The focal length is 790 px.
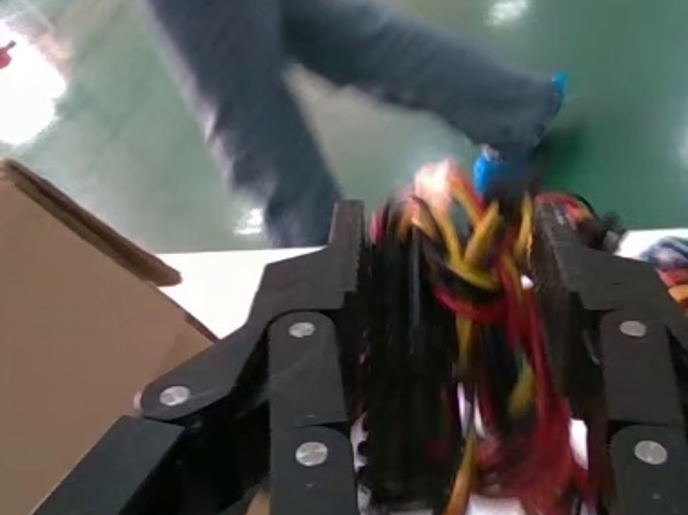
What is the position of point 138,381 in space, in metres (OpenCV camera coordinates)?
(-0.110, 0.067, 0.442)

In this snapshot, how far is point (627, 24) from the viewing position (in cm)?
197.8

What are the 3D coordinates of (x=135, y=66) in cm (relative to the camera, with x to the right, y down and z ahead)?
(-100.8, -93.5, 388.2)

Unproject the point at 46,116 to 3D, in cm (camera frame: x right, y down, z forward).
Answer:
(-151.8, -72.7, 413.3)

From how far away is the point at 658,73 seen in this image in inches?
71.10

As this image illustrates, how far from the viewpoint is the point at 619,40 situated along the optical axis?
1.957m

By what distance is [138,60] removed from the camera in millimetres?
3887

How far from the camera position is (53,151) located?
3.748 metres

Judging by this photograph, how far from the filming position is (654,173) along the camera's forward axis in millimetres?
1634

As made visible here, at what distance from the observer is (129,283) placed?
445 millimetres

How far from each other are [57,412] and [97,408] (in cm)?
2.2

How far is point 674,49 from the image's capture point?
181.8 cm

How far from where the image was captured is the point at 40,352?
1.329ft

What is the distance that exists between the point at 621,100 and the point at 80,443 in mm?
1680

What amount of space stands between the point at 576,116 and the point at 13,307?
66.25 inches

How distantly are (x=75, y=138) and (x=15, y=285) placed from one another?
3.517m
